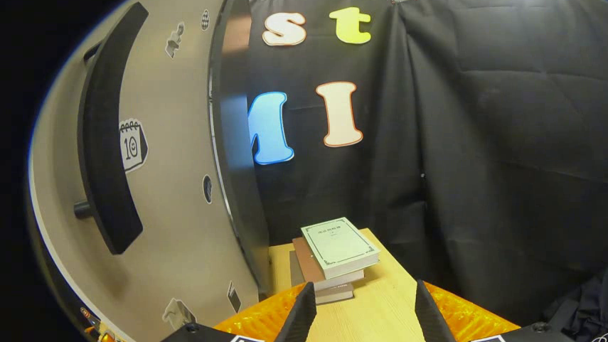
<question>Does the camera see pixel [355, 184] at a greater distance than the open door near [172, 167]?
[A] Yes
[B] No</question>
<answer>[A] Yes</answer>
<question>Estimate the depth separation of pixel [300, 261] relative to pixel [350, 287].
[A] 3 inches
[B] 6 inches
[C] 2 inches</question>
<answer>[A] 3 inches</answer>
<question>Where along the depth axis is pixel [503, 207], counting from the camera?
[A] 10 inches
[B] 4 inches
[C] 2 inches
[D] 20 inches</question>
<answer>[D] 20 inches</answer>
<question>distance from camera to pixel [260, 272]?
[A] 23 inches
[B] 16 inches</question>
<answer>[B] 16 inches</answer>
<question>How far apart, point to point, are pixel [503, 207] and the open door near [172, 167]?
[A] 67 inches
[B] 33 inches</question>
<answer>[B] 33 inches</answer>
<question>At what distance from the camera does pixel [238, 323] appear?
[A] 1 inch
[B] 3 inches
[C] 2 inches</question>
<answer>[B] 3 inches</answer>
